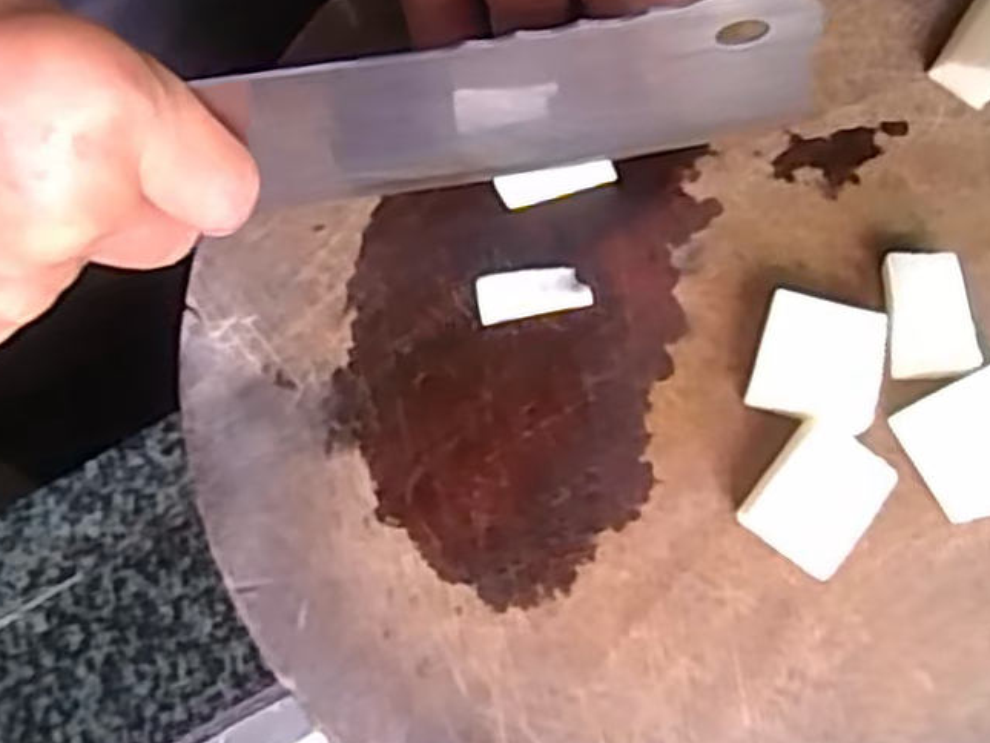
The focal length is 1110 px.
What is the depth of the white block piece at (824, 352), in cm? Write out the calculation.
Edge pixels: (756, 349), (883, 381)
Actual size ~ 3.5 cm
Size in pixels = sqrt((883 - 756)**2 + (381 - 349)**2) = 131 px
Distance = focal length * actual size / size in pixels = 1110 * 3.5 / 131 = 29.7 cm
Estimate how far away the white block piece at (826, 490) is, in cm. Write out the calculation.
Edge pixels: (862, 440), (778, 555)
Actual size ~ 3.8 cm
Size in pixels = sqrt((862 - 778)**2 + (555 - 440)**2) = 142 px
Distance = focal length * actual size / size in pixels = 1110 * 3.8 / 142 = 29.7 cm
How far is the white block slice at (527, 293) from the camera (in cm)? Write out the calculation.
Edge pixels: (475, 304), (589, 284)
Actual size ~ 3.3 cm
Size in pixels = sqrt((589 - 475)**2 + (304 - 284)**2) = 116 px
Distance = focal length * actual size / size in pixels = 1110 * 3.3 / 116 = 31.6 cm
